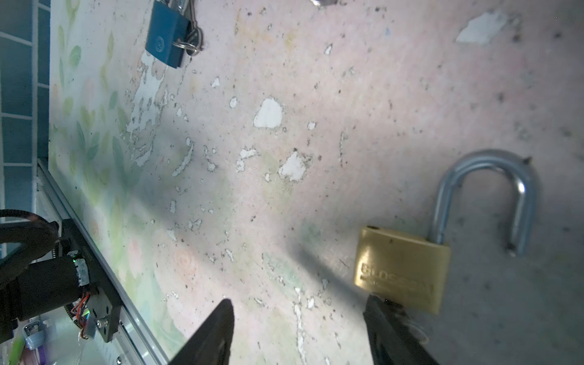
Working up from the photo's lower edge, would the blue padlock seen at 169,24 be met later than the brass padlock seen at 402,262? yes
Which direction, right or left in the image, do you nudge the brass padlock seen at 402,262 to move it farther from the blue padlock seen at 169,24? right
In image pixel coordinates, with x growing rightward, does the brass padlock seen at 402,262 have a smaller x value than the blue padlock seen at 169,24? no
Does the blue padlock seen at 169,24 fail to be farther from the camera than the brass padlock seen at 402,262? no
